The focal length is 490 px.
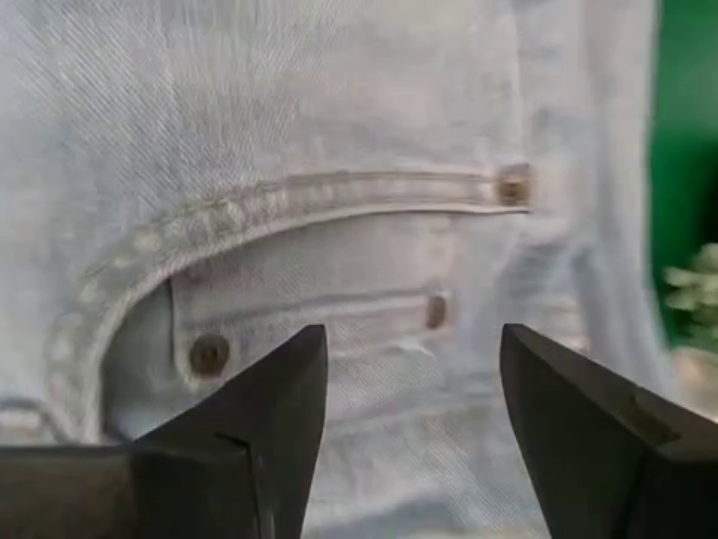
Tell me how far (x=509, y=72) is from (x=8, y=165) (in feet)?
0.552

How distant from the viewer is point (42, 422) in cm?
14.5

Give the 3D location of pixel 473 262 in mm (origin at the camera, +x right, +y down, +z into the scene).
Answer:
(44, -3, 187)

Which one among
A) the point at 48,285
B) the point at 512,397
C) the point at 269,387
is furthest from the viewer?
the point at 48,285

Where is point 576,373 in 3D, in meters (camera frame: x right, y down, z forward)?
(0.036, 0.017, 0.078)

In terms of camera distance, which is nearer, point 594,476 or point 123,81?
point 594,476

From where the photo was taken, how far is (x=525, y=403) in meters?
0.096

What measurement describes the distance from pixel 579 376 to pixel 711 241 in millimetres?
183

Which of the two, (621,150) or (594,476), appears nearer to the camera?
(594,476)

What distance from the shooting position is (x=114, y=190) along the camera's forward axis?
5.76 inches

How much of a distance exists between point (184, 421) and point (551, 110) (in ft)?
0.590

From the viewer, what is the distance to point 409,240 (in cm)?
17.7

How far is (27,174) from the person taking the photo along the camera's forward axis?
140 mm

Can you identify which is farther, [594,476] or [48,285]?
[48,285]

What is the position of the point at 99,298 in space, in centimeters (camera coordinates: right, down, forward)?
(-7.8, 0.9, 14.6)

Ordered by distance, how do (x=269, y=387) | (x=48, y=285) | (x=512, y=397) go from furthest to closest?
(x=48, y=285)
(x=512, y=397)
(x=269, y=387)

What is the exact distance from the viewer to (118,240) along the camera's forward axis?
148 mm

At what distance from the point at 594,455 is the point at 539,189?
13.6cm

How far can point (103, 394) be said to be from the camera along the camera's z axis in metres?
0.149

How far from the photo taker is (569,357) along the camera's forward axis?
83 mm

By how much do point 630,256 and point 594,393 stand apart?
0.485ft

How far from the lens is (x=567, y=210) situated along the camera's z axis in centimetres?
19.4
